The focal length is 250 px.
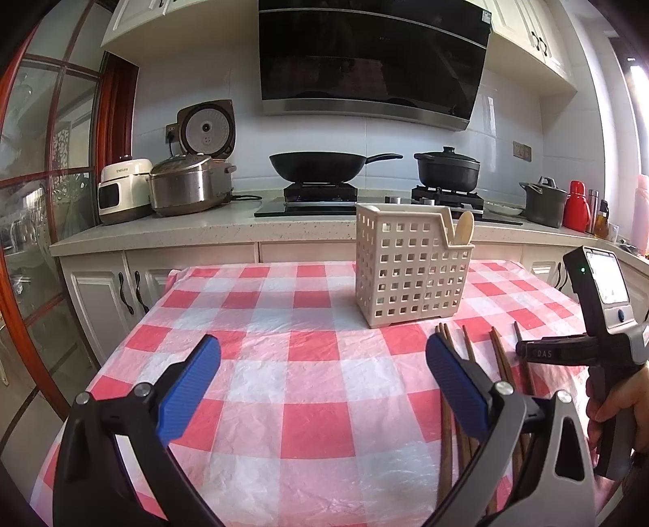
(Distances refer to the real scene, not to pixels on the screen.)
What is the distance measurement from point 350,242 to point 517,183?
1.295m

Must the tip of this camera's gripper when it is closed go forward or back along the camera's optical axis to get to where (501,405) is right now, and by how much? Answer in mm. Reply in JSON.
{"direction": "back", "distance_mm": 74}

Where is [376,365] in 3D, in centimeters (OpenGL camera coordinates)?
(5.6, -10.5, -24.8)

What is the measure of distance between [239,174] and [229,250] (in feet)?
2.086

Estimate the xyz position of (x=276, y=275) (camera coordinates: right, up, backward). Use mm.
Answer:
(-90, -17, -479)

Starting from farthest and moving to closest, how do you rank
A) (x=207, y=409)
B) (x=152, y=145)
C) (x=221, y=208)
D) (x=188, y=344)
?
(x=152, y=145) → (x=221, y=208) → (x=188, y=344) → (x=207, y=409)

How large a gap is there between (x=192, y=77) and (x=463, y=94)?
123.7cm

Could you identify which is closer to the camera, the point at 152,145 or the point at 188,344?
the point at 188,344

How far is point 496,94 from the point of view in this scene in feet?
2.938

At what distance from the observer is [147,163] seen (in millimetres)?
720

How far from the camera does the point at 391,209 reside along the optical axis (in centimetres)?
33.8

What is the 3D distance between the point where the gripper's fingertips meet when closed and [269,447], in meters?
0.116

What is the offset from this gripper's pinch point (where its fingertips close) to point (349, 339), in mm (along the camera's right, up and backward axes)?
(32, -53, -162)

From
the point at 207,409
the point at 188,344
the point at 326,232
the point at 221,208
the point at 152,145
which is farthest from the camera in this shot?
the point at 152,145

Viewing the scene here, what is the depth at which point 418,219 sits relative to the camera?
0.266 m

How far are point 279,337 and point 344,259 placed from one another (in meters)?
0.291

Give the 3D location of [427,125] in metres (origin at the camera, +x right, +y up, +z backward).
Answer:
(0.491, 0.671, -0.974)

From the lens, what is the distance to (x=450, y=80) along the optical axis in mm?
722

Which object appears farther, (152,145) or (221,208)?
(152,145)

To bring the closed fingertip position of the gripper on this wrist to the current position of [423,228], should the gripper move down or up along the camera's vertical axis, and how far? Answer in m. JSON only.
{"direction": "up", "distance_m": 0.079}

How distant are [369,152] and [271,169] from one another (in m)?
0.436

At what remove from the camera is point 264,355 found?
0.863ft

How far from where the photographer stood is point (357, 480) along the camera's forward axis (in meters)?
0.128

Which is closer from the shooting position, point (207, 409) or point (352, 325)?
point (207, 409)

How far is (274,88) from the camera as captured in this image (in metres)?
0.772

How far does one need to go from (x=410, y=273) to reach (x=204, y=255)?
17.37 inches

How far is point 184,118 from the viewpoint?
784 millimetres
